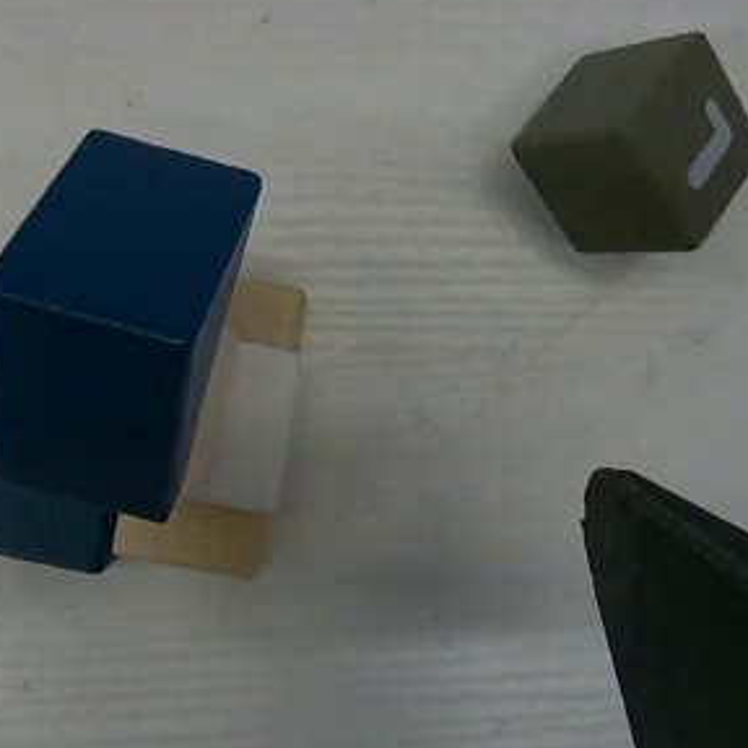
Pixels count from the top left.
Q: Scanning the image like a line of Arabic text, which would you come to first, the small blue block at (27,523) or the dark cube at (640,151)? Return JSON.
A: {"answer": "the dark cube"}
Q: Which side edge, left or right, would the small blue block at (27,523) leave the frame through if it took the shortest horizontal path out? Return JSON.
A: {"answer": "left"}
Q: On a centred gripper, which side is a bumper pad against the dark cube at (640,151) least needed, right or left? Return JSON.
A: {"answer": "left"}
